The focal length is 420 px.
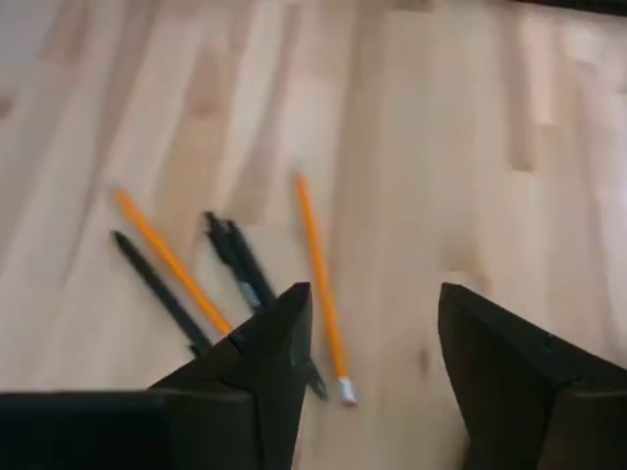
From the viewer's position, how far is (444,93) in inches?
14.84

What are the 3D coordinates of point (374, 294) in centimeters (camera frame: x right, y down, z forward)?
(4.5, 4.3, 31.0)

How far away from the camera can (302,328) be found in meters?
0.089

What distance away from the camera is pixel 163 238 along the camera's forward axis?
12.74 inches

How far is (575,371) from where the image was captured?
2.33 inches

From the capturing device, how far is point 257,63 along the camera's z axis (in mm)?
386

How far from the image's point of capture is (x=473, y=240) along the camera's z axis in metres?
0.326

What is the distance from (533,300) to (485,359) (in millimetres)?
270

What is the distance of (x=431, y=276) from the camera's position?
31.5cm

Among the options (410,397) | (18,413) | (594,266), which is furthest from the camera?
(594,266)

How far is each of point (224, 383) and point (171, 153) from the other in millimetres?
318

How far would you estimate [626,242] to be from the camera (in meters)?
0.326

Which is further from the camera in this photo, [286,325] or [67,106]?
[67,106]

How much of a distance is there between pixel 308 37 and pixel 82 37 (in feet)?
0.667

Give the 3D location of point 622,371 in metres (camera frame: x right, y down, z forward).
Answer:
(0.045, 0.020, 0.058)

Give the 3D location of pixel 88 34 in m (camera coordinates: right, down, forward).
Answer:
(-0.203, -0.181, 0.395)

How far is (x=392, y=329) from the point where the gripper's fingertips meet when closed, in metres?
0.203

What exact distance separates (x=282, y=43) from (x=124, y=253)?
233 millimetres

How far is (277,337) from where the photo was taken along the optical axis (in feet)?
0.247

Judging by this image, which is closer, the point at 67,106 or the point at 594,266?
the point at 594,266

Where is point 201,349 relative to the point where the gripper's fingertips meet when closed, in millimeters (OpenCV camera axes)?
(-92, 58, 180)

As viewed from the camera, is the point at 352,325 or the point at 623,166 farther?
the point at 623,166

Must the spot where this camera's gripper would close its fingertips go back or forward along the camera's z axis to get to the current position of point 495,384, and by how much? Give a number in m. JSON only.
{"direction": "back", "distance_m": 0.036}

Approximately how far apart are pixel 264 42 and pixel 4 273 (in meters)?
0.280

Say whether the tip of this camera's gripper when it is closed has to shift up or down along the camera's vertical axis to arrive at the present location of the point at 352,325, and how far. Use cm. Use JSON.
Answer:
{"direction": "down", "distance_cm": 4.6}

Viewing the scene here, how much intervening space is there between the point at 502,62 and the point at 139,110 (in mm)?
332

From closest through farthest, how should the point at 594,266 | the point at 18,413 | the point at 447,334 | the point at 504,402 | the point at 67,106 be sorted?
the point at 18,413 → the point at 504,402 → the point at 447,334 → the point at 594,266 → the point at 67,106
